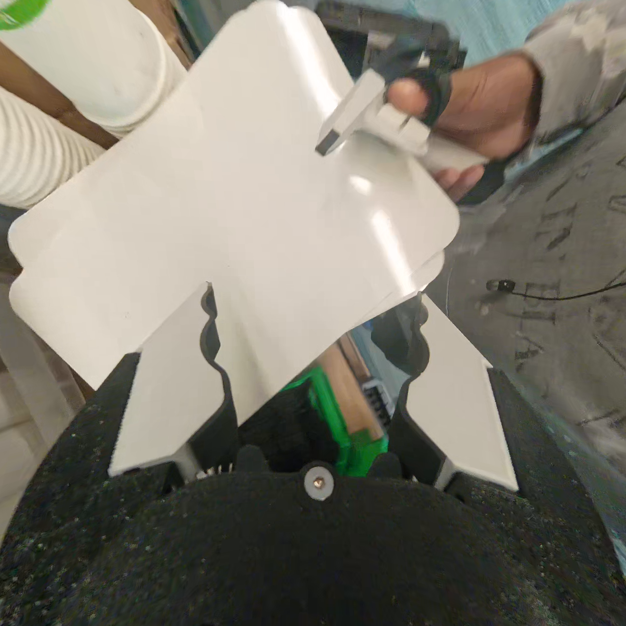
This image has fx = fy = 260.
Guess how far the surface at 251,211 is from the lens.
23 centimeters
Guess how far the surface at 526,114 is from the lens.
18 centimeters
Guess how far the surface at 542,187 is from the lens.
24 centimeters
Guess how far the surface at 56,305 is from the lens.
25 centimeters
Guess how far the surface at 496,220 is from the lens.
28 centimeters
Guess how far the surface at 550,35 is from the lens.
17 centimeters
